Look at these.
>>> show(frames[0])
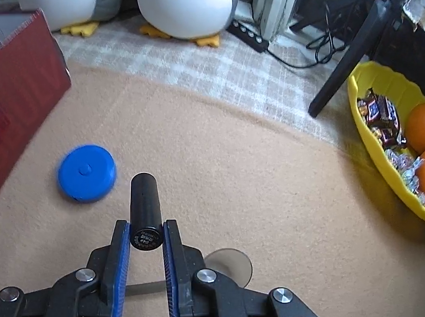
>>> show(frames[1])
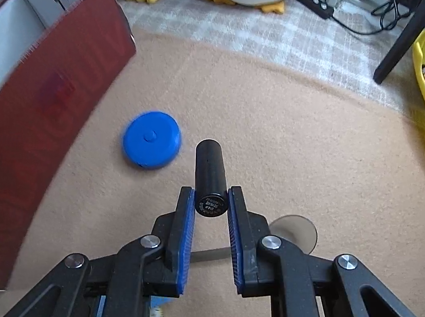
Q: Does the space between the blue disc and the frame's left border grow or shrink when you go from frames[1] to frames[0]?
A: shrink
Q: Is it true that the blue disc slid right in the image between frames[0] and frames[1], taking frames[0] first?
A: yes
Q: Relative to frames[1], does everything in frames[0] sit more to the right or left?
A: left
